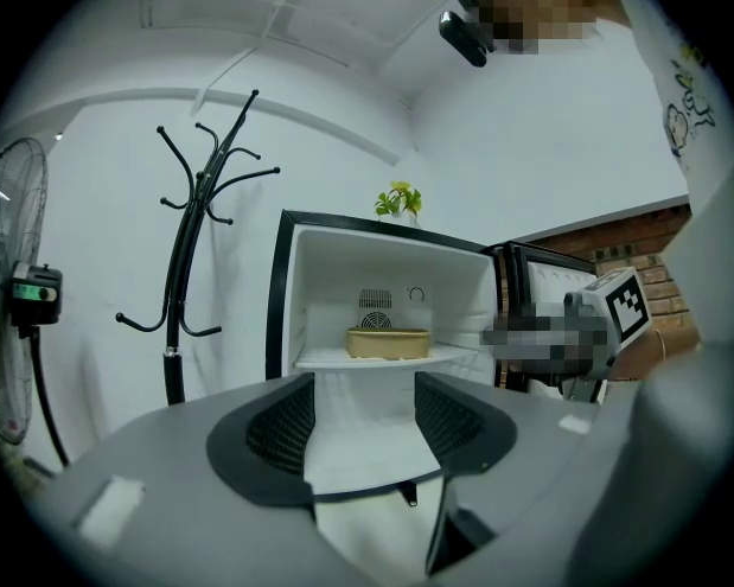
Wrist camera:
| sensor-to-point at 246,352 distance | 54.1 cm |
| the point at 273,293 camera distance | 21.4 cm |
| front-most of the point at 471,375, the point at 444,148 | the point at 471,375 |
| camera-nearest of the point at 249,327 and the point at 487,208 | the point at 249,327 |
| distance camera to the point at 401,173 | 99.4 cm |
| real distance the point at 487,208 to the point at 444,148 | 57.3 cm |
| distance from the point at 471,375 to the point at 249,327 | 67.9 cm |
